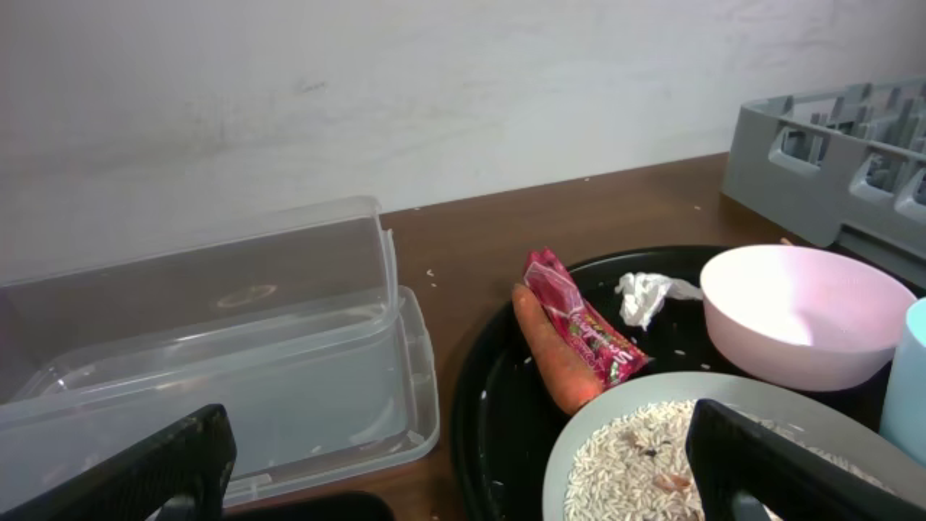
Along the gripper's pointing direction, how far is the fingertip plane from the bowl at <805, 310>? 225 mm
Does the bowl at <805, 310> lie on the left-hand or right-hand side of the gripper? right
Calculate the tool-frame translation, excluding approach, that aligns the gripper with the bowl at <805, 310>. right 253 mm; down 112 mm
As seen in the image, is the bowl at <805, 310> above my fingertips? yes
